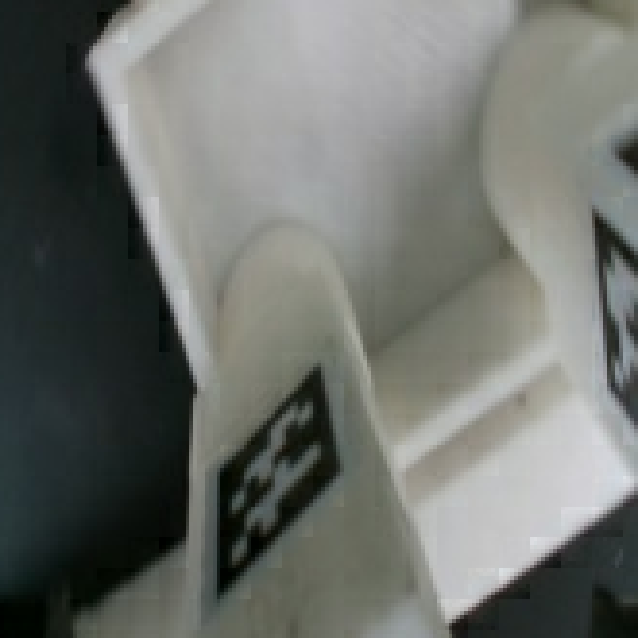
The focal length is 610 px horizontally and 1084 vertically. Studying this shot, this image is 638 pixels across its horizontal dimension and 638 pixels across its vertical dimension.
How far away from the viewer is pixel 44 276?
0.140 m

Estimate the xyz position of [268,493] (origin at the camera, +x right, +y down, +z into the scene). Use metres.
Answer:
(-0.007, 0.014, 0.089)

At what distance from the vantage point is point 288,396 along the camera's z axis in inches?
3.98

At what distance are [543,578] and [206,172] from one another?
117 millimetres

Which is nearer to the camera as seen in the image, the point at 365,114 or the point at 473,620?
the point at 365,114

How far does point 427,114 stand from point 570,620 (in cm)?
10.1

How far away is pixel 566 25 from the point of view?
0.133m

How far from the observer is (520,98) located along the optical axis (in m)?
0.130

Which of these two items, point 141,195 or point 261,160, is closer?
point 141,195

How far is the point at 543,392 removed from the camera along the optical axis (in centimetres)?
13.6

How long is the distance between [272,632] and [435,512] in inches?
2.68

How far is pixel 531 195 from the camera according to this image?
124mm

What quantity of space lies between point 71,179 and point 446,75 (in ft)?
0.284

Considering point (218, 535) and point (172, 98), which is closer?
point (218, 535)

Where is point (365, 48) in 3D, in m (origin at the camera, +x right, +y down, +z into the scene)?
(0.010, -0.034, 0.138)

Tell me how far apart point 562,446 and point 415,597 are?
82mm

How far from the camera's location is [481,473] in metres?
0.134

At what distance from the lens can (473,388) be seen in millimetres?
132

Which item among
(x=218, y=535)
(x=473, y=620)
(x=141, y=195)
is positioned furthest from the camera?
(x=473, y=620)

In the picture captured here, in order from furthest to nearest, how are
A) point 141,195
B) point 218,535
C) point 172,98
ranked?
1. point 172,98
2. point 141,195
3. point 218,535

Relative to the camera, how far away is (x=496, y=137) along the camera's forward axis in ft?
0.452

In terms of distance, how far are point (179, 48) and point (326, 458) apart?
71 millimetres

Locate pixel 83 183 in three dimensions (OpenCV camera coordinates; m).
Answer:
(-0.054, -0.017, 0.137)
